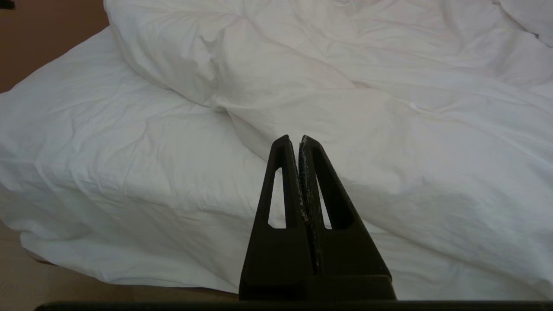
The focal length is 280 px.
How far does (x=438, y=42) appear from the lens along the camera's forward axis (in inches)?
27.72

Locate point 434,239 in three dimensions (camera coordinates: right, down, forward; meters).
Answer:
(0.213, 0.111, 0.375)

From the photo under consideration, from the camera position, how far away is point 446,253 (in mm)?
384

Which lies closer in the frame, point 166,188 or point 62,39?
point 166,188

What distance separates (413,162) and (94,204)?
518mm

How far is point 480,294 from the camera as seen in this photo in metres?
0.415

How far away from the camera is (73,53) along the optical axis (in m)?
0.697

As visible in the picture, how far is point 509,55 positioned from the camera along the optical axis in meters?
0.625

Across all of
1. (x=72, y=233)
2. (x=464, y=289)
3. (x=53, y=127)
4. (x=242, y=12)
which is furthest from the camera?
(x=242, y=12)

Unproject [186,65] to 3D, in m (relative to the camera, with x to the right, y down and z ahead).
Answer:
(-0.164, -0.167, 0.507)

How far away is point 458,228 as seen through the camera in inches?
14.10

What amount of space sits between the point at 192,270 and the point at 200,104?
32.8 centimetres

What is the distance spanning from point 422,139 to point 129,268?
595 millimetres

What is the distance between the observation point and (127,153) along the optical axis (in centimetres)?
46.9

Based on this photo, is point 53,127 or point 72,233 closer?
point 53,127

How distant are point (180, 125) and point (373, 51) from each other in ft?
1.362

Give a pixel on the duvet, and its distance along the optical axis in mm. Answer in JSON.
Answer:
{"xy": [389, 108], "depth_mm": 434}

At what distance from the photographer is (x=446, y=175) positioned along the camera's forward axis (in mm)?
360
